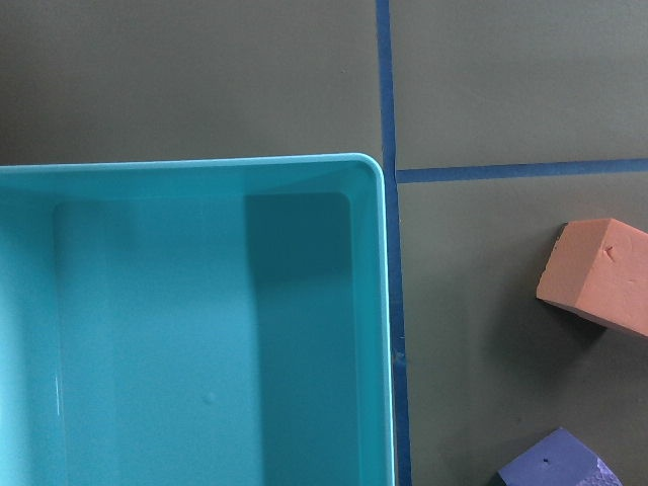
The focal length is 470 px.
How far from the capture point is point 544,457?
0.344 metres

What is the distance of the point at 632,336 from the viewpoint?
1.178 feet

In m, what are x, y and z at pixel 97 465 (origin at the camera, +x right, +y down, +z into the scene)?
(-0.170, 0.165, 0.352)

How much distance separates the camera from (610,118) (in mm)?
355

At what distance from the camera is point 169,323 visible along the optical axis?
350mm

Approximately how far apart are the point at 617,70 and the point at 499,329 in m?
0.215

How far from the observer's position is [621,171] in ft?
1.167

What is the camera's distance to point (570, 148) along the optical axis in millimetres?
355

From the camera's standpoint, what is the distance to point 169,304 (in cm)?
35.0

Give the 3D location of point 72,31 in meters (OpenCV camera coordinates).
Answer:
(-0.186, -0.158, 0.345)

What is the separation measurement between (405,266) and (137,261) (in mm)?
200

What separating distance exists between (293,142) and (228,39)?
0.089 metres

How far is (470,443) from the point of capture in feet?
1.177

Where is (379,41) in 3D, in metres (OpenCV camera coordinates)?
(0.041, -0.152, 0.350)

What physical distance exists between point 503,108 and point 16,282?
1.201 ft

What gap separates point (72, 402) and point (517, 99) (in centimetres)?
40.3

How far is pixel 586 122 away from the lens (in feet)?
1.163

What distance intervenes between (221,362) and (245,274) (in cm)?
6.8
